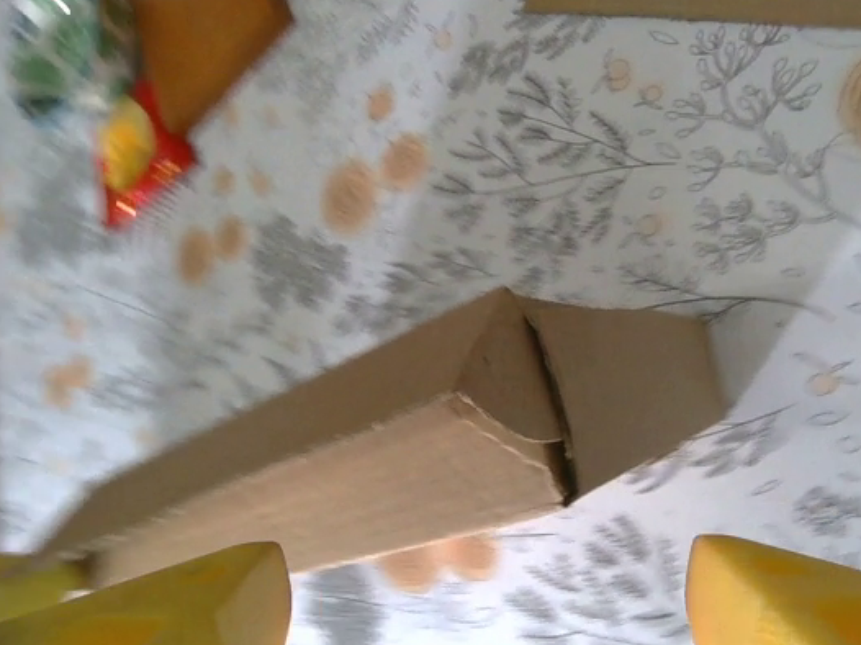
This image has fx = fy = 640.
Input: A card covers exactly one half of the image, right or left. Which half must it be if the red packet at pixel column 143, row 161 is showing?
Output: Right
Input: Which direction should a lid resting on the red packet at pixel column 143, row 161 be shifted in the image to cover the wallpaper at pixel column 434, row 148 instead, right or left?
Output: Right
